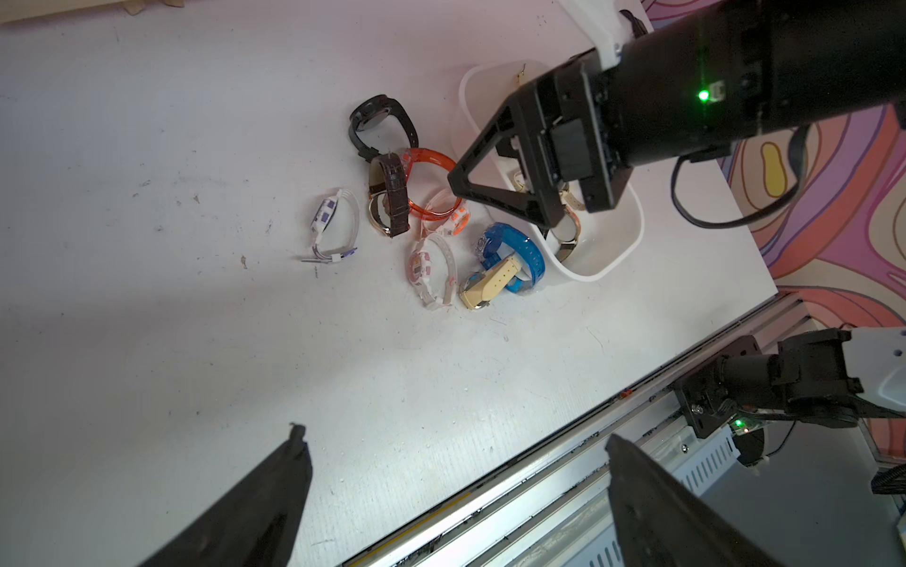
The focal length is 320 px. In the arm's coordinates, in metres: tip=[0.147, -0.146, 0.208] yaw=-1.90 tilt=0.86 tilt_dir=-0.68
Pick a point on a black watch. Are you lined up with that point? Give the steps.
Black watch: at (382, 107)
Spot straight below the gripper: (368, 415)
Error right in the image ≈ -0.014 m (as if seen from straight overhead; perspective puts the point's pixel right of the landing spot)
Error up in the image ≈ 0.260 m
Image right, in the arm's axes = (cos(yaw), sin(yaw)) = (cos(-1.90), sin(-1.90)) = (-0.323, -0.946)
Image up, in the arm's axes = (-sin(yaw), cos(yaw)) = (0.946, -0.323)
Move = error right × image right + error up × image up = -0.014 × (-0.323, -0.946) + 0.260 × (0.946, -0.323) = (0.250, -0.071) m
Goal = tip + move = (0.147, -0.146) + (0.250, -0.071) = (0.397, -0.217) m
Length of the move = √(0.250² + (-0.071)²) = 0.260 m
Lined up (within 0.02 m)? 0.260 ≥ 0.02, so no
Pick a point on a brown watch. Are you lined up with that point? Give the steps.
Brown watch: at (388, 172)
Spot straight below the gripper: (368, 415)
Error right in the image ≈ -0.006 m (as if seen from straight overhead; perspective puts the point's pixel right of the landing spot)
Error up in the image ≈ 0.183 m
Image right, in the arm's axes = (cos(yaw), sin(yaw)) = (cos(-1.90), sin(-1.90)) = (-0.323, -0.946)
Image up, in the arm's axes = (-sin(yaw), cos(yaw)) = (0.946, -0.323)
Move = error right × image right + error up × image up = -0.006 × (-0.323, -0.946) + 0.183 × (0.946, -0.323) = (0.175, -0.053) m
Goal = tip + move = (0.147, -0.146) + (0.175, -0.053) = (0.322, -0.199) m
Length of the move = √(0.175² + (-0.053)²) = 0.183 m
Lined up (within 0.02 m)? 0.183 ≥ 0.02, so no
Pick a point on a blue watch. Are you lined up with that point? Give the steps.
Blue watch: at (501, 233)
Spot straight below the gripper: (368, 415)
Error right in the image ≈ 0.111 m
Error up in the image ≈ 0.158 m
Image right, in the arm's axes = (cos(yaw), sin(yaw)) = (cos(-1.90), sin(-1.90)) = (-0.323, -0.946)
Image up, in the arm's axes = (-sin(yaw), cos(yaw)) = (0.946, -0.323)
Move = error right × image right + error up × image up = 0.111 × (-0.323, -0.946) + 0.158 × (0.946, -0.323) = (0.114, -0.156) m
Goal = tip + move = (0.147, -0.146) + (0.114, -0.156) = (0.261, -0.302) m
Length of the move = √(0.114² + (-0.156)²) = 0.193 m
Lined up (within 0.02 m)? 0.193 ≥ 0.02, so no
